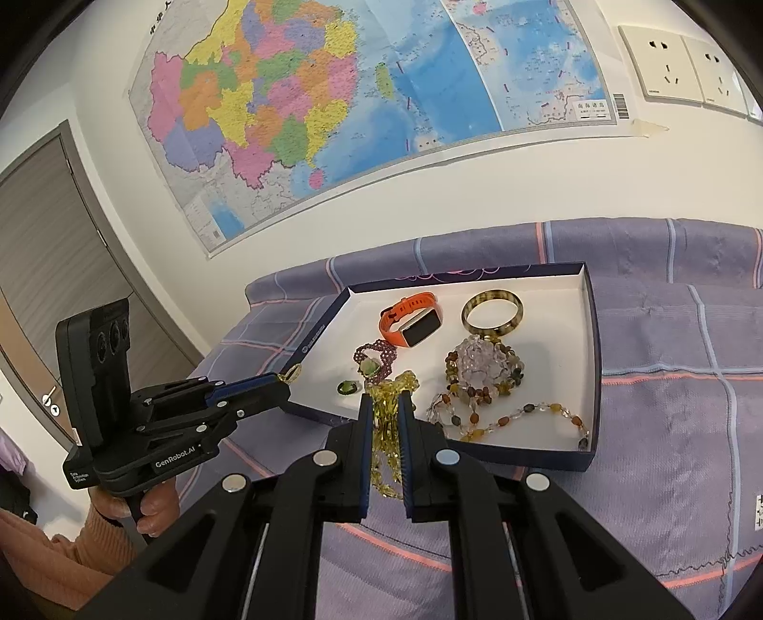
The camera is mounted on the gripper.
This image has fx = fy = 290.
Grasp planning: width of the orange smartwatch?
a. 1.4 cm b. 13.2 cm c. 3.0 cm d. 6.3 cm
d
As seen in the photo, which lies farther from the camera: the box or the orange smartwatch?
a. the orange smartwatch b. the box
a
